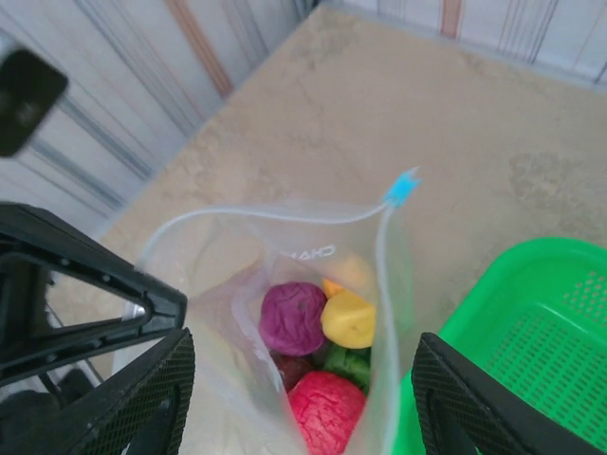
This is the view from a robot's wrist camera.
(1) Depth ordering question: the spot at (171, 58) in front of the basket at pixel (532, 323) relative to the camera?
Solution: No.
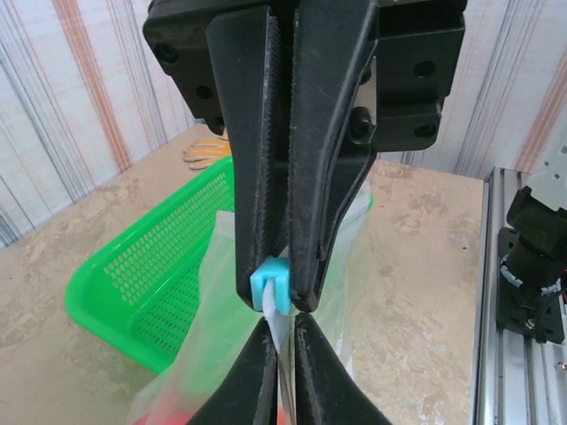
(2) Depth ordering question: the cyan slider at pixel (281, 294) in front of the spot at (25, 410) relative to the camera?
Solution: Yes.
